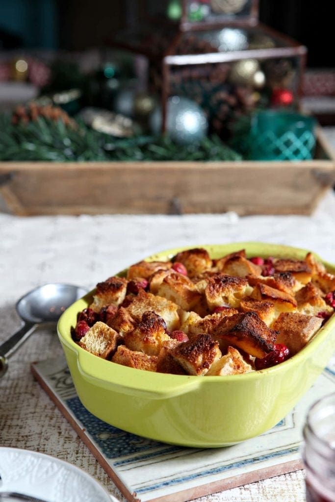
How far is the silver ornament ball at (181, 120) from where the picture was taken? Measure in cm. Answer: About 118.4 cm.
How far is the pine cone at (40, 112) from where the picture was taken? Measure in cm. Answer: About 121.7 cm.
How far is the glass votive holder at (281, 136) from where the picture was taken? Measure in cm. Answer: About 114.2 cm.
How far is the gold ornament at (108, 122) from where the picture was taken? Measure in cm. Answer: About 124.6 cm.
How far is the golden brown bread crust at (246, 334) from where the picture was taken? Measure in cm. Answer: About 71.5 cm.
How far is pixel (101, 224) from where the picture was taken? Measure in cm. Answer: About 110.4 cm.
